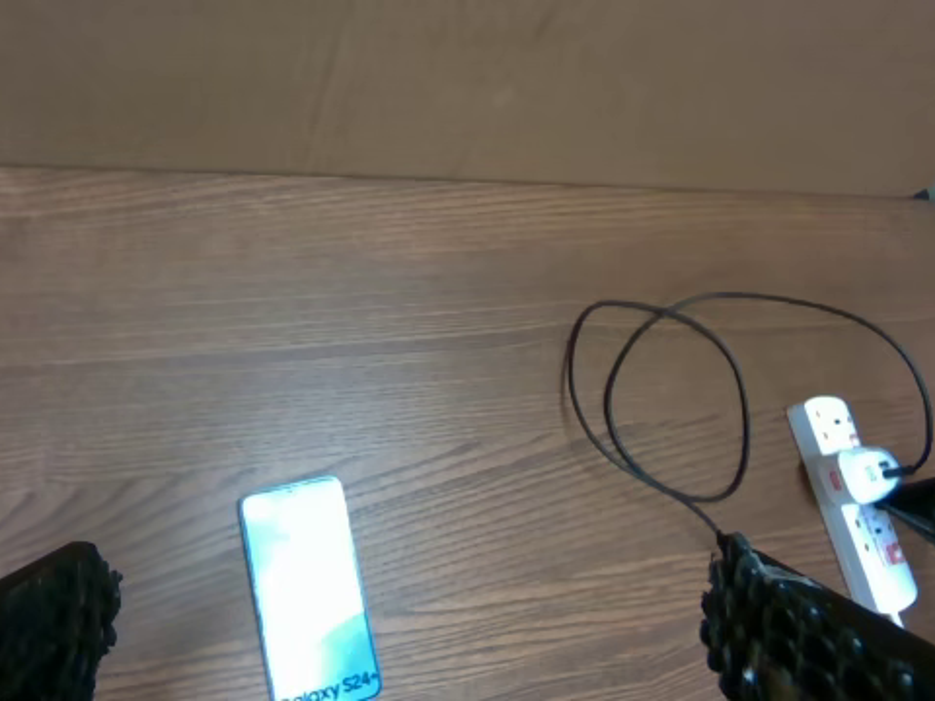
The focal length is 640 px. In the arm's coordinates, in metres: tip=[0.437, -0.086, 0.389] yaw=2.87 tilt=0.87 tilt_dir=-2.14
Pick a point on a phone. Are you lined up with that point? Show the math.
Phone: at (322, 663)
Going straight down, the gripper lands at: (229, 584)
Gap right in the image ≈ 0.068 m
Gap up in the image ≈ -0.051 m
Image right, in the arm's axes = (cos(yaw), sin(yaw)) = (cos(2.87), sin(2.87)) = (-0.963, 0.268)
Image up, in the arm's axes = (-sin(yaw), cos(yaw)) = (-0.268, -0.963)
Move = gap right · image right + gap up · image up = 0.068 · (-0.963, 0.268) + (-0.051) · (-0.268, -0.963) = (-0.052, 0.067) m
Target = tip + move = (0.437, -0.086) + (-0.052, 0.067) = (0.385, -0.019) m
Distance to move = √((-0.052)² + 0.067²) = 0.085 m
Lined up (within 0.02 m)? 0.085 ≥ 0.02, so no
